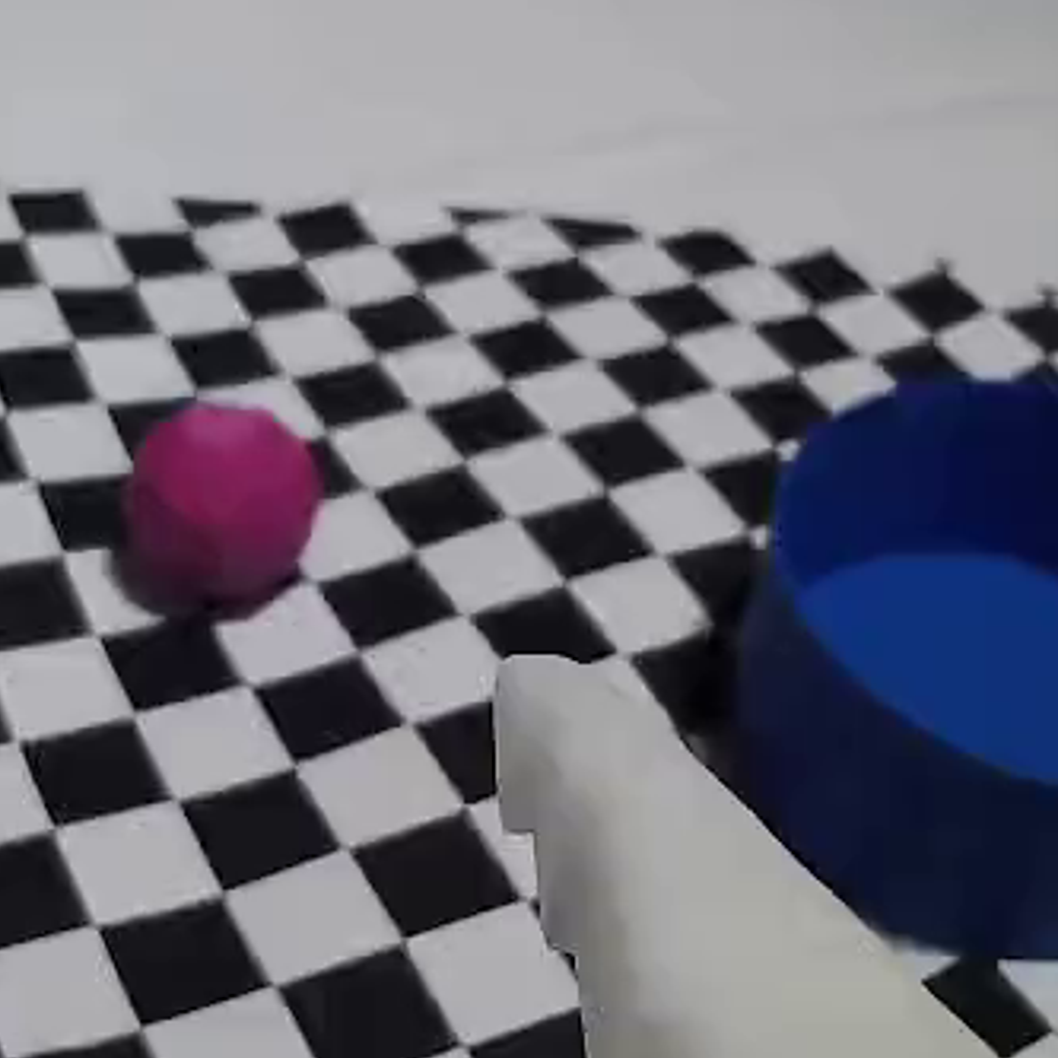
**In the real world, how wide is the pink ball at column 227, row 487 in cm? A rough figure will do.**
3cm

